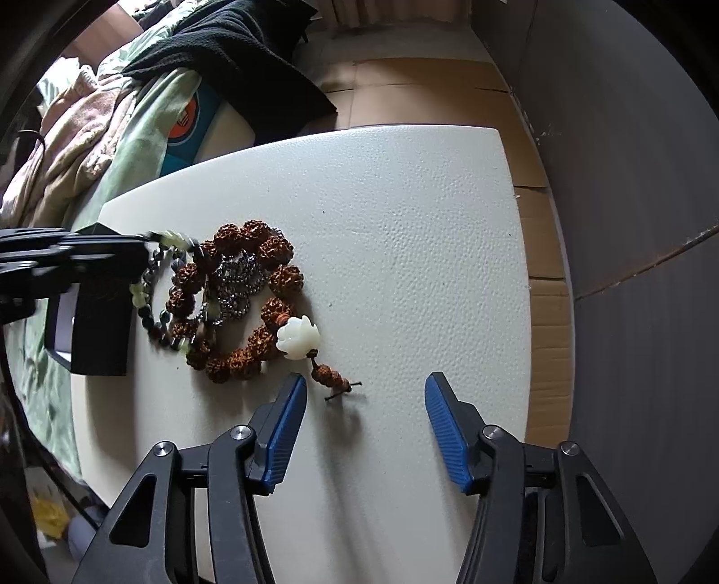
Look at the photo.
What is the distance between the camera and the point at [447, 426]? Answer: 8.7 cm
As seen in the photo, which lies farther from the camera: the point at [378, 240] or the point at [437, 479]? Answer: The point at [378, 240]
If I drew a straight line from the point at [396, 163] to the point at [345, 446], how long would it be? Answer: 16.6 cm
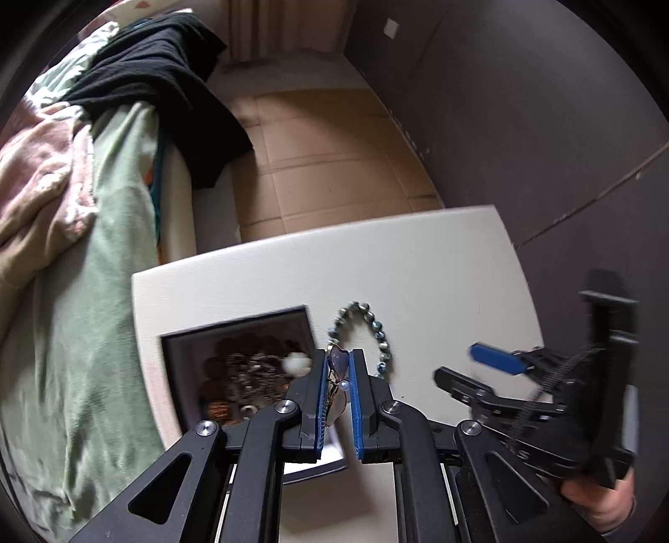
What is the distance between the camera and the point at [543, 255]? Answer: 50.7 cm
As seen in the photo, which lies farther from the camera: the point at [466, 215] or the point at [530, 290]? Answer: The point at [530, 290]
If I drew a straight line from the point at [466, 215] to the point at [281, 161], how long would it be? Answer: 69.3 cm
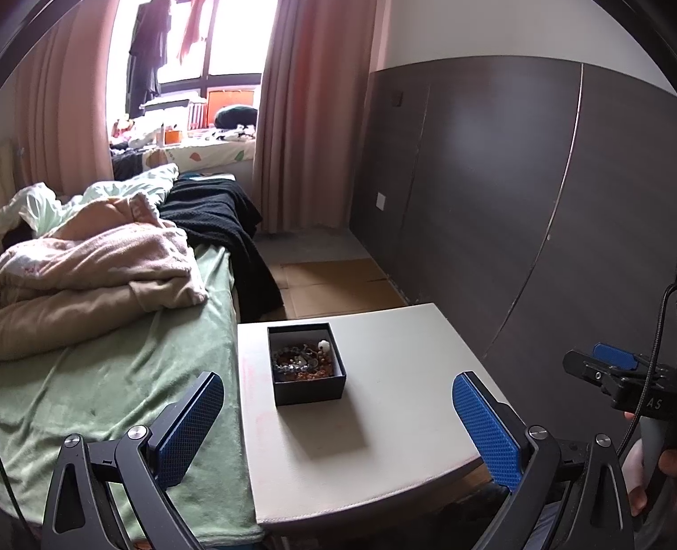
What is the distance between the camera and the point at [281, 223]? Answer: 178.9 cm
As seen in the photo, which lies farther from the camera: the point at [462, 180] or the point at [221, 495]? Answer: The point at [462, 180]
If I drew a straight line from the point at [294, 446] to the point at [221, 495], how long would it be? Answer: 12.6 cm
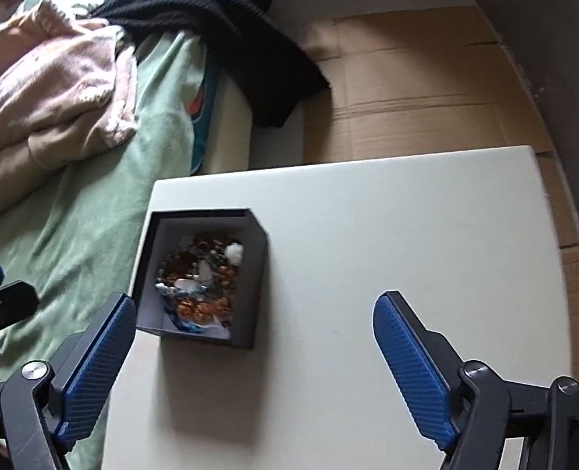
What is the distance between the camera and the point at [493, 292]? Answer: 27.7 cm
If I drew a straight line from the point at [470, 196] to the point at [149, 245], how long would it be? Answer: 31.4 cm
